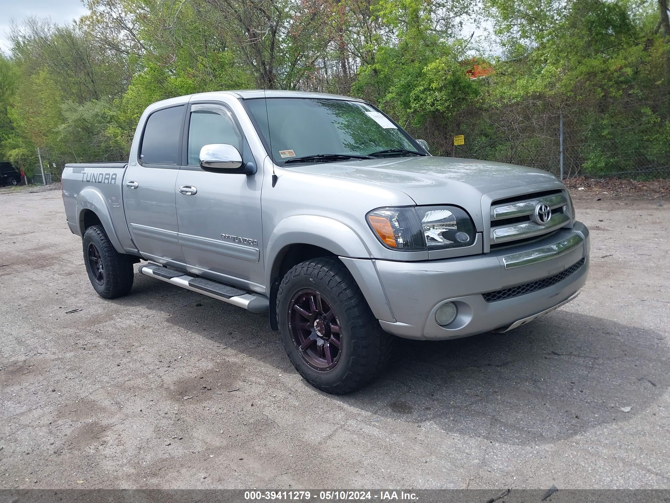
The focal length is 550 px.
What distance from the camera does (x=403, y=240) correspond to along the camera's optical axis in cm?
302

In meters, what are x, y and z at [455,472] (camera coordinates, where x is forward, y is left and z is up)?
(2.69, -0.60, -1.09)

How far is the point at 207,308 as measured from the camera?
223 inches

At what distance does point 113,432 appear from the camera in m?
3.28

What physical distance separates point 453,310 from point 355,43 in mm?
15507

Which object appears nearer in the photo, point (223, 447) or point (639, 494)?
point (639, 494)

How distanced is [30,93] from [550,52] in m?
34.2

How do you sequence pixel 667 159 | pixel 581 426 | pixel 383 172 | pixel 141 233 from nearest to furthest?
1. pixel 581 426
2. pixel 383 172
3. pixel 141 233
4. pixel 667 159

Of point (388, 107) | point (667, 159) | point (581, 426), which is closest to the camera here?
point (581, 426)

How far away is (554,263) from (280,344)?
225 centimetres

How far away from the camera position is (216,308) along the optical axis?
562cm

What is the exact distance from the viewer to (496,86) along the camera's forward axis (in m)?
14.5

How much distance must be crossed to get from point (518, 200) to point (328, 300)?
1.32 metres

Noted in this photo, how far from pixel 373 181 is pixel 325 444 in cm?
155

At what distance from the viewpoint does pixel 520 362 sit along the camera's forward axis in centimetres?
384

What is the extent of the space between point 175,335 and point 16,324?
1.88m

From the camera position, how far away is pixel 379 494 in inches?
101

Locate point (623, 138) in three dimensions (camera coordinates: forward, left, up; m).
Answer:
(12.42, -6.57, 2.58)

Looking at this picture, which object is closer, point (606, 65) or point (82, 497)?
point (82, 497)

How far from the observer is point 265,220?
12.4ft

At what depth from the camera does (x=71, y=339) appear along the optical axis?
4953 millimetres

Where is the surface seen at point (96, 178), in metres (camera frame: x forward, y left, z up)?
(5.80, 2.54, 0.78)

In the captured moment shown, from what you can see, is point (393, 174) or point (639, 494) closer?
point (639, 494)
